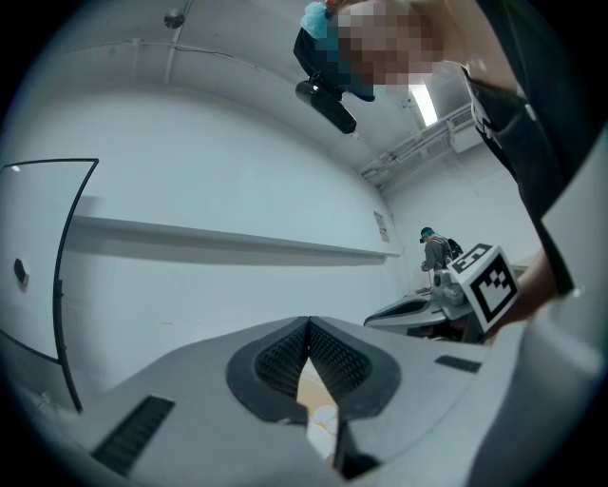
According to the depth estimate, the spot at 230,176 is 0.83 m from the camera.
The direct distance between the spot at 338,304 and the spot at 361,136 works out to 2.29 m.
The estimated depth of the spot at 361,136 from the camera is 1.76 m.
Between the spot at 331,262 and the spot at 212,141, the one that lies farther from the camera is the spot at 331,262.
